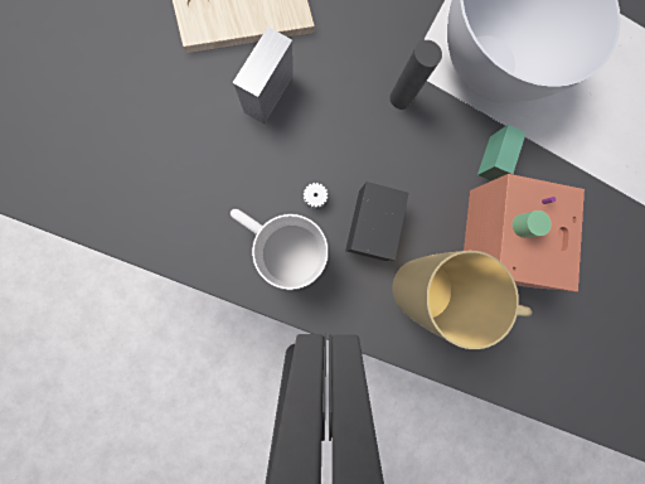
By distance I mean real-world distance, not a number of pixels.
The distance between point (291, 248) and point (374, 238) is 96 millimeters.
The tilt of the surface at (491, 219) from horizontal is 90 degrees.
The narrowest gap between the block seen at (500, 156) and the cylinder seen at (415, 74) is 116 millimeters.
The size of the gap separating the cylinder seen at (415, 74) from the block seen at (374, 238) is 120 millimeters.
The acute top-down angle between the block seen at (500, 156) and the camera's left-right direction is 68 degrees.
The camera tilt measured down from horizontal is 83 degrees.
